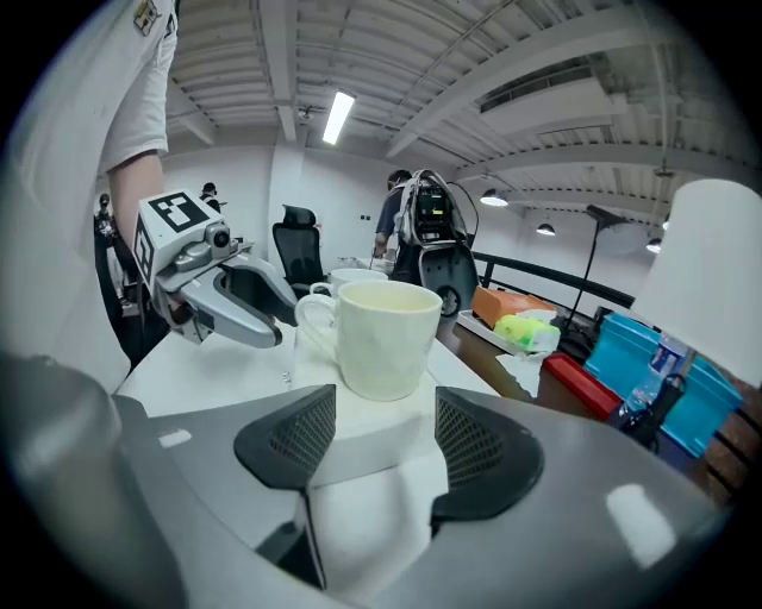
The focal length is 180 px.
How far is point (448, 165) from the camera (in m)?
3.635
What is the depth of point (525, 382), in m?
0.270
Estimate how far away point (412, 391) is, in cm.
15.3
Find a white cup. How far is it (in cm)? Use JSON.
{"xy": [387, 322], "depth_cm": 11.4}
